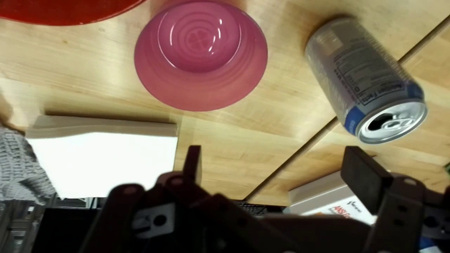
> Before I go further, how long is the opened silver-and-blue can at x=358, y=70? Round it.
13 cm.
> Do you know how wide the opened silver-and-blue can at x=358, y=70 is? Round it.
7 cm.
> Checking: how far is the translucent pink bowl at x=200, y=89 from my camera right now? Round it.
29 cm.
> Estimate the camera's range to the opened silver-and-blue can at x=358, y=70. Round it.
21 cm.
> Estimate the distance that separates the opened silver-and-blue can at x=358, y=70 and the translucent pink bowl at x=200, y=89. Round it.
16 cm.
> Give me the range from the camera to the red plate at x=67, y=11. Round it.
20 cm.
